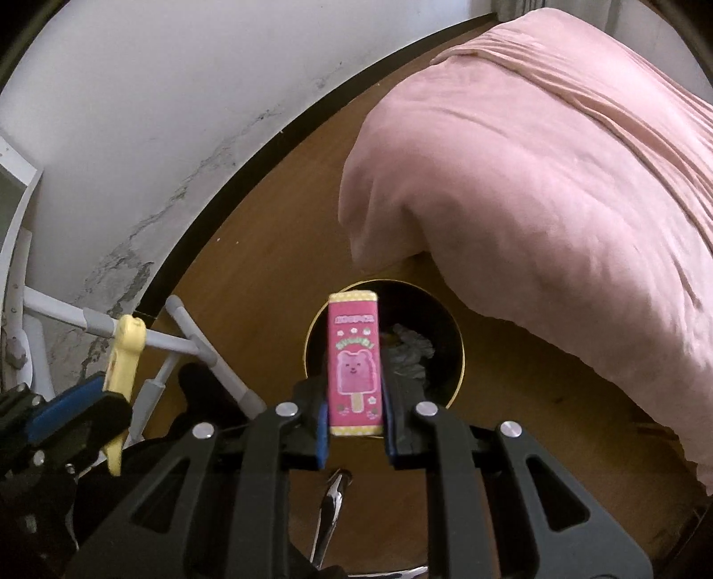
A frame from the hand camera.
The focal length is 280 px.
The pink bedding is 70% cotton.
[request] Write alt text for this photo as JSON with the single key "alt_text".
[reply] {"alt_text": "A black gripper holds a pink packet with a bear picture above a round black bin, beside a bed with pink bedding."}
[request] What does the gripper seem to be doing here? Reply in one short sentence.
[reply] It seems to be holding a pink item over a round bin, probably to drop it in.
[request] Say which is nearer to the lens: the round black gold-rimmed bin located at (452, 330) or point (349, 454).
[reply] round black gold-rimmed bin located at (452, 330)
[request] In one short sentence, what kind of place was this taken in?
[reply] It looks like a bedroom with a brown floor.
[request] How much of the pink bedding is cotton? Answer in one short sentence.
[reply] The pink bedding is 70% cotton.
